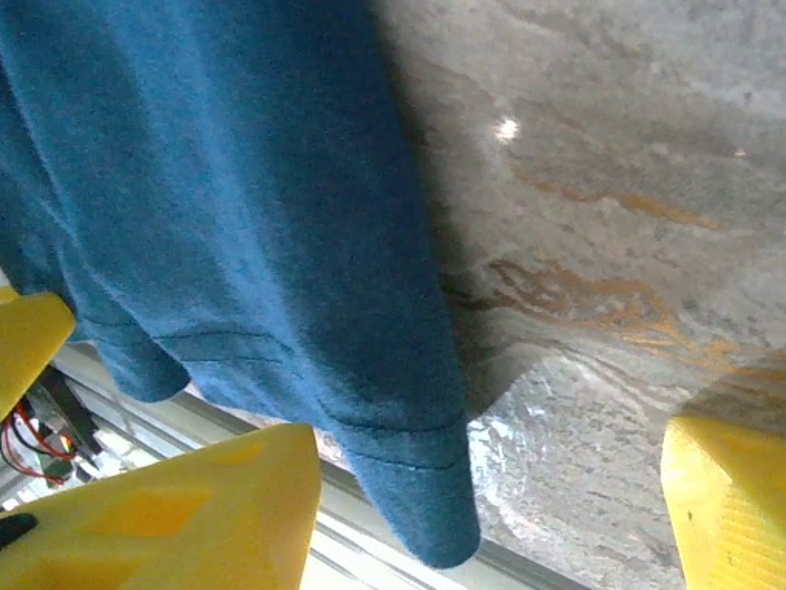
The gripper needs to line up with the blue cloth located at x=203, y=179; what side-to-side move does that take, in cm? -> 5.4 cm left
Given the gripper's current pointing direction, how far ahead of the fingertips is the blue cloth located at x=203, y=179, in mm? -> 36 mm
